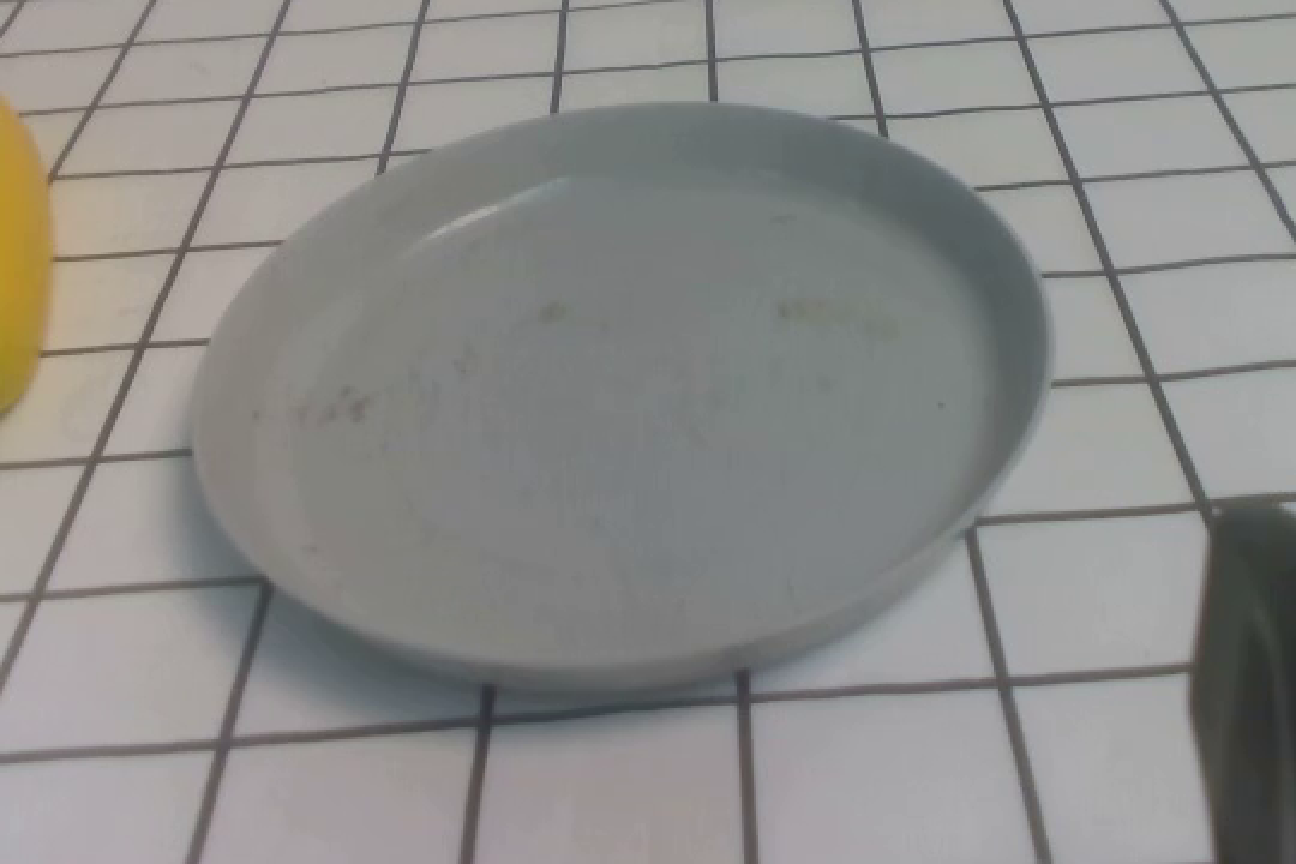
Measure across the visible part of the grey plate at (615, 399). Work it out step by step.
Real size ≈ 18.4 cm
Edge pixels: (195, 398), (1040, 398)
Size in pixels = 1040 - 195 = 845 px
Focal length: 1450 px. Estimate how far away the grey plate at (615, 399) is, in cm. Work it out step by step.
Distance from the camera = focal length · real size / size in pixels = 1450 · 18.4 / 845 = 31.6 cm
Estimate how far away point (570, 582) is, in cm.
29.2
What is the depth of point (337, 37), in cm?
47.8
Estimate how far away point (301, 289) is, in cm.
35.6
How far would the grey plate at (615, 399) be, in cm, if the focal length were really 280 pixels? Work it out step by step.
Distance from the camera = focal length · real size / size in pixels = 280 · 18.4 / 845 = 6.1 cm
